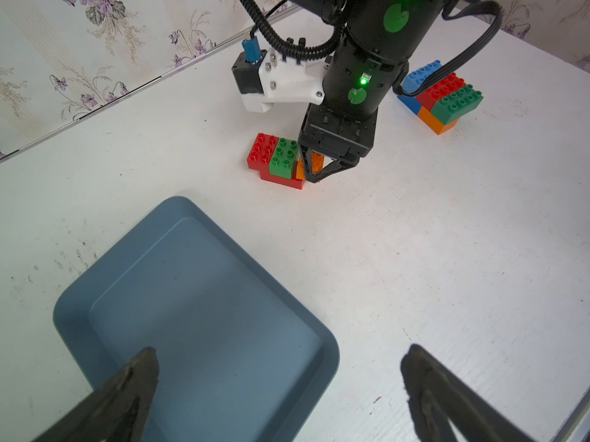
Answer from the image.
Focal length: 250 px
Distance, the blue-grey tray at 201,306 to pixel 127,101? Measure in inches. Answer: 15.6 inches
Which is farther from the spot the photo was taken from, the blue-grey tray at 201,306 or pixel 374,158? Answer: pixel 374,158
What depth does the camera see pixel 389,326 at? Measure in inches. Answer: 11.3 inches
Please report the distance between the lens and pixel 273,348. Measure in inches. Answer: 10.9 inches
